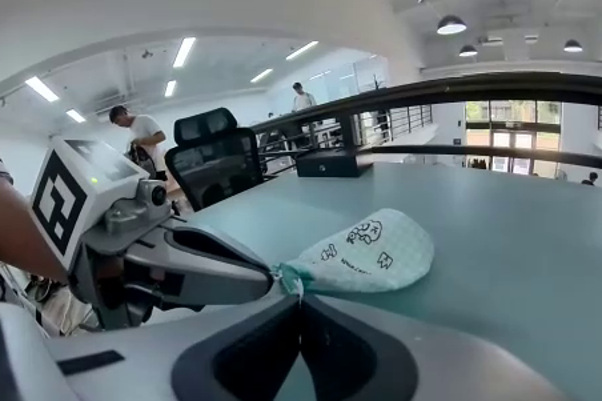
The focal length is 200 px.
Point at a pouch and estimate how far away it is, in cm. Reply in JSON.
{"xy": [369, 248], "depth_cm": 24.3}
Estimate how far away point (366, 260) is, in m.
0.240
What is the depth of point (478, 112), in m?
4.259
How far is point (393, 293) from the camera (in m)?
0.209
